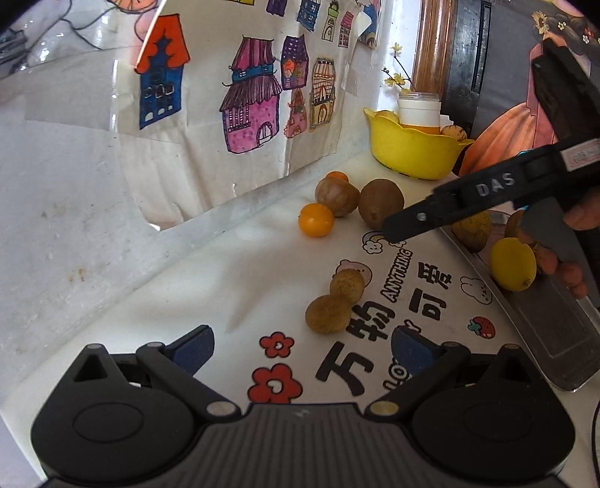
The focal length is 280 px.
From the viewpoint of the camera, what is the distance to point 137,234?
0.183 meters

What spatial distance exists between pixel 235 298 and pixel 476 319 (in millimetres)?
207

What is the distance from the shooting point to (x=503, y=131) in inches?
23.98

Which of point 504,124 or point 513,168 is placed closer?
point 513,168

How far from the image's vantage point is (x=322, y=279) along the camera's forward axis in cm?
23.3

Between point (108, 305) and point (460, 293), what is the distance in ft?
1.002

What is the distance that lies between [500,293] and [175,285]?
0.960 feet

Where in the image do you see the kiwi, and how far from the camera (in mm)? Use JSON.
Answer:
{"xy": [380, 208], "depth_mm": 277}

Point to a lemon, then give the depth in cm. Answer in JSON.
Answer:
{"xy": [513, 269], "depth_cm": 22.0}

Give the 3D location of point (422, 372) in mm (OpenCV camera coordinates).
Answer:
(37, 34, 74)

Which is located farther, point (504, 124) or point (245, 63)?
point (504, 124)

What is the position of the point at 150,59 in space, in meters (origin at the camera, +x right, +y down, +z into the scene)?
(-0.098, -0.129, 0.124)

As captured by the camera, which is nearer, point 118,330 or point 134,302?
point 118,330

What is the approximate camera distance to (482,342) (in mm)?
188

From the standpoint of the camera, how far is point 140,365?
0.078 metres

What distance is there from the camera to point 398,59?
0.473 metres

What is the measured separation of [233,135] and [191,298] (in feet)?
0.474

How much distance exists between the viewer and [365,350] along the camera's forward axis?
0.584 ft

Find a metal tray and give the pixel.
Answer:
(555, 334)

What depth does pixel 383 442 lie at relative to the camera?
0.154 ft
